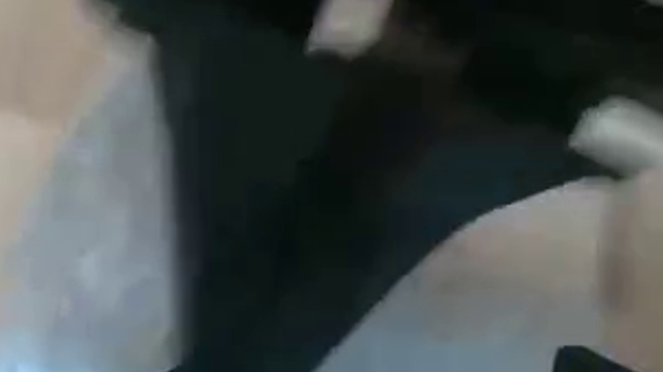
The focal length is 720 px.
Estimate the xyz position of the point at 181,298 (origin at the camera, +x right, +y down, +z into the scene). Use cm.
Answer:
(-2.4, 1.8, 11.4)

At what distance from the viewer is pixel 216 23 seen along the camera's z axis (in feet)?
0.30

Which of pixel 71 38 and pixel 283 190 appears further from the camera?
pixel 71 38

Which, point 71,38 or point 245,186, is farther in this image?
point 71,38

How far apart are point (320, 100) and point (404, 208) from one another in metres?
0.02

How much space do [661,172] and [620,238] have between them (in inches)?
1.18

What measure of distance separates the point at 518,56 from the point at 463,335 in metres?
0.16

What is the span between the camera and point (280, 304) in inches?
4.42

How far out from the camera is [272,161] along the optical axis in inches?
4.00

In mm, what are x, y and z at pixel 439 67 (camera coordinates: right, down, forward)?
(15, -16, 101)

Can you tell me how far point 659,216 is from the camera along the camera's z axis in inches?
10.11

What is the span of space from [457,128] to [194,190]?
0.04 meters

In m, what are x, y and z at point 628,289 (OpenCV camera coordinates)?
(0.105, 0.037, 0.250)

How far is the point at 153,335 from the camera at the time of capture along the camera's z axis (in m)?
0.23

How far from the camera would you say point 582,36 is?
9.5 cm

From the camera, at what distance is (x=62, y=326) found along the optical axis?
22.4 cm

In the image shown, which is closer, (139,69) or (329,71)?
(329,71)

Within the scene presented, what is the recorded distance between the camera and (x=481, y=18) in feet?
0.30

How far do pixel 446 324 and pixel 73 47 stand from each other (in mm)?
157

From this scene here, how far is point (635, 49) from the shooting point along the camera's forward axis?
9.8cm

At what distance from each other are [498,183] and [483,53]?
2.2 centimetres
